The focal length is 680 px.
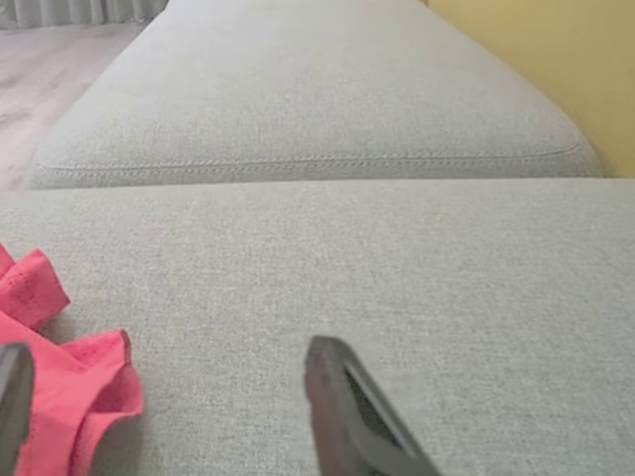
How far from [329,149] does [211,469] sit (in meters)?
0.456

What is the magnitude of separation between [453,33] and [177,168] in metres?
0.560

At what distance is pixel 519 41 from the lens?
0.982m

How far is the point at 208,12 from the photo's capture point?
1.236 meters

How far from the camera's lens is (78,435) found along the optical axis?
0.184m

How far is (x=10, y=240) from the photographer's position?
14.14 inches

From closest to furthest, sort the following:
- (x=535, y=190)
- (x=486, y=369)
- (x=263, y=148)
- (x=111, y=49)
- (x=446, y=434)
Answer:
1. (x=446, y=434)
2. (x=486, y=369)
3. (x=535, y=190)
4. (x=263, y=148)
5. (x=111, y=49)

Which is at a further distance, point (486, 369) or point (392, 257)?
point (392, 257)

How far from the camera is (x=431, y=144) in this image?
65.4cm

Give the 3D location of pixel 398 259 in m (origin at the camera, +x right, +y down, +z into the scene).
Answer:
(0.038, 0.011, 0.351)

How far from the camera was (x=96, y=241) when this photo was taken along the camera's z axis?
1.184 ft

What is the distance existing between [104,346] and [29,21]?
394.3cm

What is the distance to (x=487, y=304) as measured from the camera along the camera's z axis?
1.044 ft

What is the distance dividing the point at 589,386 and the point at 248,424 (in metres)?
0.127

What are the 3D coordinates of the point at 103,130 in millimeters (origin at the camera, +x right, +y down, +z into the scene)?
(-214, -110, 666)

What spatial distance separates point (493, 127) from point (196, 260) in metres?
0.418

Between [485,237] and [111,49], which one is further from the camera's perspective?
[111,49]

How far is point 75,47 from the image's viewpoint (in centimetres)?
306.6

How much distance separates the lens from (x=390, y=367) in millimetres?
272

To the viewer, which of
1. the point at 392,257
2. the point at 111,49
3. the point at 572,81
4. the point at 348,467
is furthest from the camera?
the point at 111,49

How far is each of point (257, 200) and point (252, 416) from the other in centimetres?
21.2

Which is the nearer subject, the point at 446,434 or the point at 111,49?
the point at 446,434

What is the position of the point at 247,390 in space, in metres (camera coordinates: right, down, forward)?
(-0.026, 0.058, 0.253)
